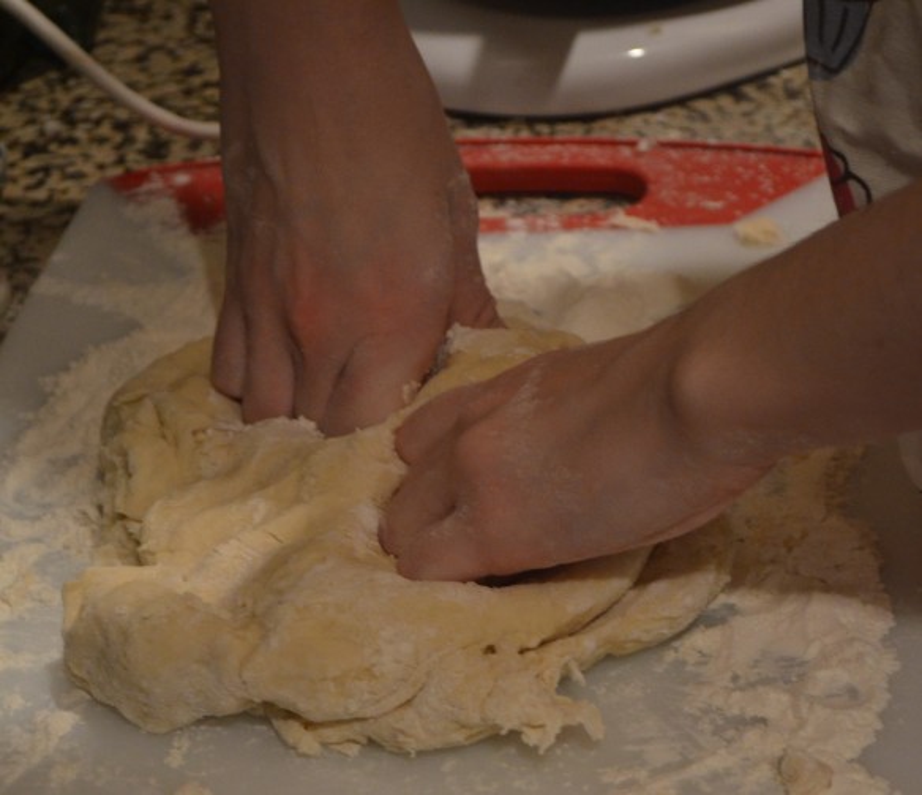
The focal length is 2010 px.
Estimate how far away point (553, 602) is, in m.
0.565
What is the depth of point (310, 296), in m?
0.627
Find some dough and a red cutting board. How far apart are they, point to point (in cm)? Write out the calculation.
Dough: at (326, 580), depth ≈ 55.9 cm
Red cutting board: at (570, 169), depth ≈ 77.7 cm
Gap across the image ≈ 16.0 cm
Depth gap = 77.7 - 55.9 = 21.8 cm
Total distance = √(gap across the image² + depth gap²) = √(16.0² + 21.8²) = 27.0 cm
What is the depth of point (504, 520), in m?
0.549
